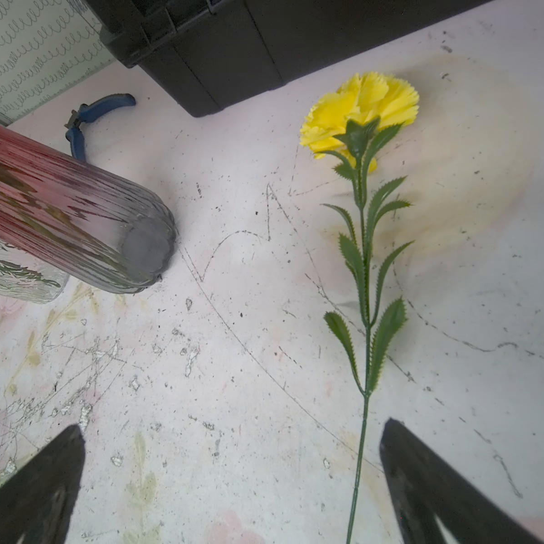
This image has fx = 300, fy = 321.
Input: I need the approach-axis distance from the fingertips to the thin stem near column 358, row 477. I need it in mm. Tell me briefly.
Output: Something like 46 millimetres.
Input: I need the approach-axis distance from the fingertips to the yellow carnation. I need it in mm. Tell me briefly.
Output: Something like 147 millimetres.
Input: I need the approach-axis distance from the fingertips to the black toolbox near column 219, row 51. I need it in mm. Tell me briefly.
Output: Something like 238 millimetres.
